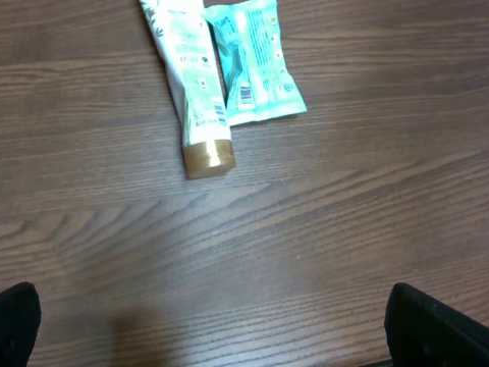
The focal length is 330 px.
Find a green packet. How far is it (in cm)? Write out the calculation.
Pixel: (265, 98)
Edges: (222, 67), (282, 53)
Span in pixels = √((282 - 222)² + (67 - 53)²) = 62 px
Actual span ≈ 6.5 cm
Depth = focal length × actual span / span in pixels = 330 × 6.5 / 62 = 34.6 cm
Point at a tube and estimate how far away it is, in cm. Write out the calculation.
Pixel: (179, 30)
Edges: (171, 90), (218, 77)
Span in pixels = √((218 - 171)² + (90 - 77)²) = 49 px
Actual span ≈ 4.7 cm
Depth = focal length × actual span / span in pixels = 330 × 4.7 / 49 = 31.7 cm
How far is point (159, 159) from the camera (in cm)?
34.6
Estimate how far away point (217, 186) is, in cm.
35.0
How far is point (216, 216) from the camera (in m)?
0.347
